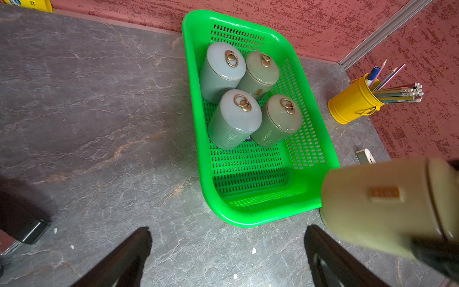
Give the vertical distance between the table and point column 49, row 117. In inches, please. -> 0.0
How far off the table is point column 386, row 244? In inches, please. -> 7.9
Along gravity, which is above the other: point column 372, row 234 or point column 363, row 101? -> point column 372, row 234
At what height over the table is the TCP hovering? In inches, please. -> 7.7
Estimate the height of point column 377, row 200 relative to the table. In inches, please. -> 8.2
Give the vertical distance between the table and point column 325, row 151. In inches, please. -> 3.6
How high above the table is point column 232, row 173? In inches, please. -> 0.0
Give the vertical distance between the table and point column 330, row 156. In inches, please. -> 3.7
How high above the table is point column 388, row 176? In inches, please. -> 8.6
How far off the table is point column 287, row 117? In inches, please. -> 3.8
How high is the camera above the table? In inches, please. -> 11.7
